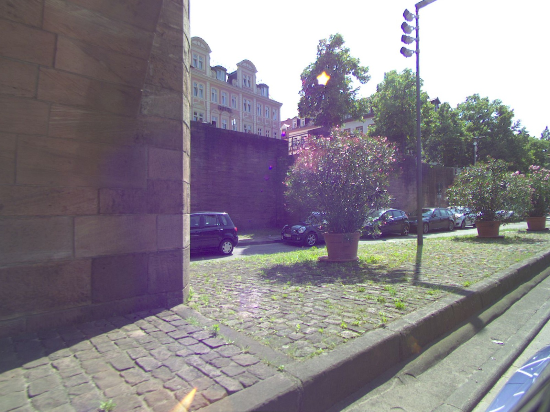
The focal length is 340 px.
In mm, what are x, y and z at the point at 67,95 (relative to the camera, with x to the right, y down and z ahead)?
(-1674, -858, 2647)

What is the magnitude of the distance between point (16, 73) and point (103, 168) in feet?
3.19

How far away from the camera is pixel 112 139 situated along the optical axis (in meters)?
3.03

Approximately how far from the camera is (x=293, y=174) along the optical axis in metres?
7.06

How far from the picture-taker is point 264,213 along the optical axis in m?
20.7

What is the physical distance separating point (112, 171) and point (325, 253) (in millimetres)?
6071

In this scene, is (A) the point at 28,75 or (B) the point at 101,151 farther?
(B) the point at 101,151

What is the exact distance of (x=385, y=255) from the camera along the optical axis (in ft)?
26.0

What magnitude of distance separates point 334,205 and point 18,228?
5304mm

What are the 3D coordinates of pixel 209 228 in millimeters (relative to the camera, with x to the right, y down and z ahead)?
(-2305, 739, 11758)

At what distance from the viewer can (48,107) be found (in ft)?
8.56

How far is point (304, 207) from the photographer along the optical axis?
7.03 m

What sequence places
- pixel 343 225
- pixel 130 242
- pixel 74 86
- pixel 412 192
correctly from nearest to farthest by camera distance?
pixel 74 86 < pixel 130 242 < pixel 343 225 < pixel 412 192

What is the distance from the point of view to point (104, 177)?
10.2 feet

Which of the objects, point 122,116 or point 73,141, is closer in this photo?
point 73,141

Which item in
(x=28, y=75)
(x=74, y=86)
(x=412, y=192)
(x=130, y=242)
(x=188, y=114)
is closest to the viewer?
(x=28, y=75)

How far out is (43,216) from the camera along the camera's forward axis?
2.76 metres

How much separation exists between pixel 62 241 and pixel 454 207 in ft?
45.0

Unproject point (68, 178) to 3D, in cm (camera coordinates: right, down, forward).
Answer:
(-182, -24, 290)

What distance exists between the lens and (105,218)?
3117 millimetres

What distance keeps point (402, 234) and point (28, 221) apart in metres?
19.1

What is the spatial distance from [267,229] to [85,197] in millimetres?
16721

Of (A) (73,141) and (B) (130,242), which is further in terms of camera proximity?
(B) (130,242)
